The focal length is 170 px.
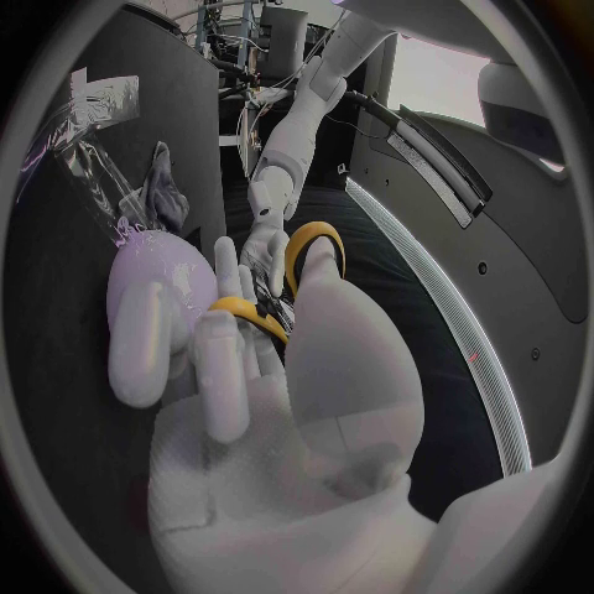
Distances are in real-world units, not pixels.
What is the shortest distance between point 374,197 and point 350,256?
3.594ft

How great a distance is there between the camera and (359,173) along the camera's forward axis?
7.119 feet

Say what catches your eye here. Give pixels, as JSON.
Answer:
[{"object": "balloon", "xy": [155, 279]}]

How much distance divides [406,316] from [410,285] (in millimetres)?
363

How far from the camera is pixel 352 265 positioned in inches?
51.96

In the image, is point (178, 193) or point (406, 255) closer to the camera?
point (178, 193)

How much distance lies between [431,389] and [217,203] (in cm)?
137.8

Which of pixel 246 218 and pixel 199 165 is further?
pixel 246 218

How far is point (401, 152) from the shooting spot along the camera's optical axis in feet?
1.351

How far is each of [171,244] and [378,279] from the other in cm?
139.1

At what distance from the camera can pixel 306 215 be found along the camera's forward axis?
1.766 m

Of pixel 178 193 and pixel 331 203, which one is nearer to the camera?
pixel 178 193

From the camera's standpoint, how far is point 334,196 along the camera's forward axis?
2379 millimetres

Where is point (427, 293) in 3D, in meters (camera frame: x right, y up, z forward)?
(1.234, 0.019, 1.227)

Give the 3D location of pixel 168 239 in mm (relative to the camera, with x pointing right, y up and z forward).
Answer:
(-141, 52, 155)

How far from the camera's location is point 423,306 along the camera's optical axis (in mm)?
1139

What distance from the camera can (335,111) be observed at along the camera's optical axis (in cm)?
188.5

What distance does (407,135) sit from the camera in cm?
37.3
